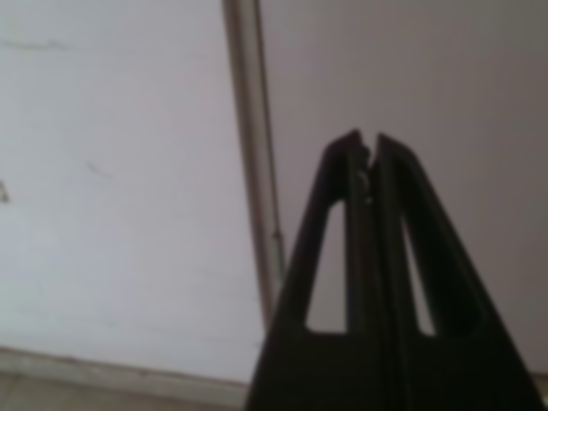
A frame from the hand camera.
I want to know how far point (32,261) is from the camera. 110 cm.
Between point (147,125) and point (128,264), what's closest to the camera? Point (147,125).
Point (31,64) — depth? 81 cm.
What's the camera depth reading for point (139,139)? 85 cm.
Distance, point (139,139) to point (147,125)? 3 cm.
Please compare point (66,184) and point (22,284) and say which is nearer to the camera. Point (66,184).
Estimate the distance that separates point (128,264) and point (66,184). 18 cm.
